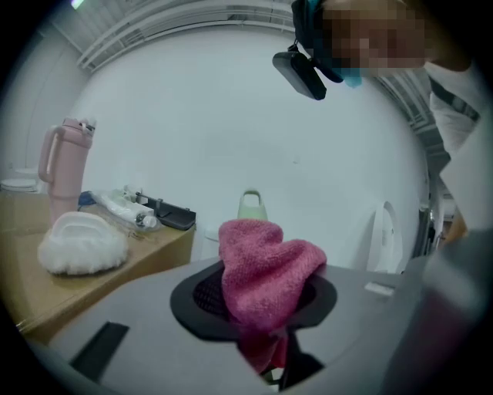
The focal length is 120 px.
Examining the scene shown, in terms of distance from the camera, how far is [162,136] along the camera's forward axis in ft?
1.610

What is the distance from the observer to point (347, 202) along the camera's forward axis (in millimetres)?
540

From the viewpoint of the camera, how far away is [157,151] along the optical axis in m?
0.490

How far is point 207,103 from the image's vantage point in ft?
1.637

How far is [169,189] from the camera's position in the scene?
49.5 centimetres

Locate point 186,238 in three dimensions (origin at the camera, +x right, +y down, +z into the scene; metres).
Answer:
(-0.234, 0.164, 0.405)

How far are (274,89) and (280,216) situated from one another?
2.294 feet

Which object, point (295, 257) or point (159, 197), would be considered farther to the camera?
point (159, 197)

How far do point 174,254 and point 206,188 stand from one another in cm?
29.7

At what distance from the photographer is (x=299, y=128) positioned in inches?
20.46

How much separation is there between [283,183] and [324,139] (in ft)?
1.181

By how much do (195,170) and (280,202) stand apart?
16.34 inches

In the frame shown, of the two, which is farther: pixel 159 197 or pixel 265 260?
pixel 159 197

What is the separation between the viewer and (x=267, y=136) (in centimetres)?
51.3

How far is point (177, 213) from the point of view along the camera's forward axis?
19.26 inches

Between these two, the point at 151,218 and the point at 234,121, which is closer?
the point at 151,218

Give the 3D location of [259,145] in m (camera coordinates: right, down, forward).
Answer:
(0.062, -0.237, 0.512)
